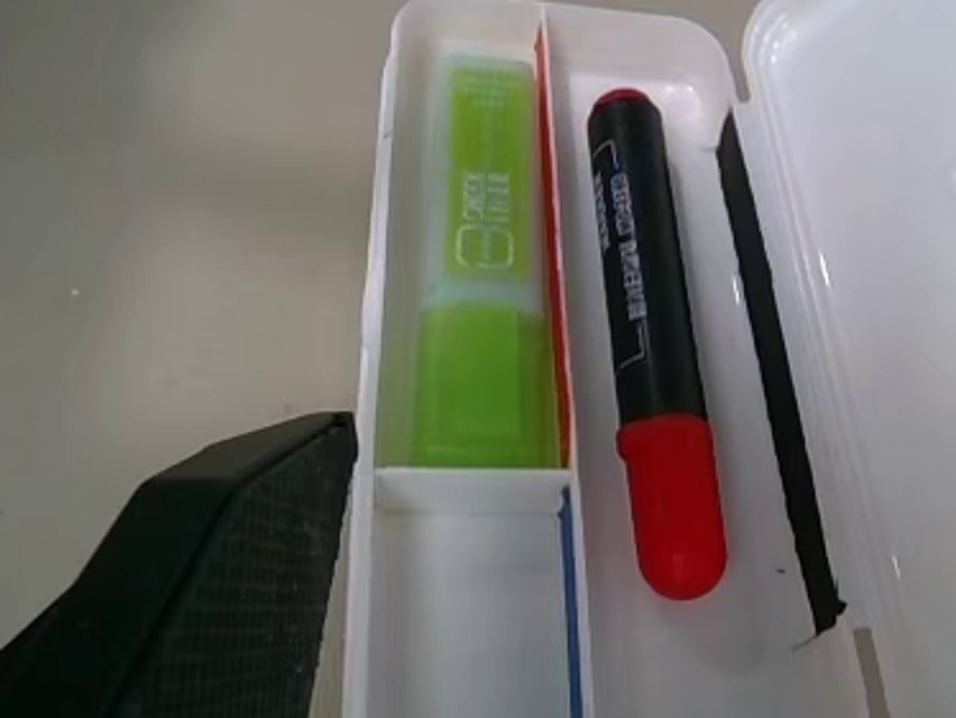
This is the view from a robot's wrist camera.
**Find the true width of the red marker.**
0.7 inches

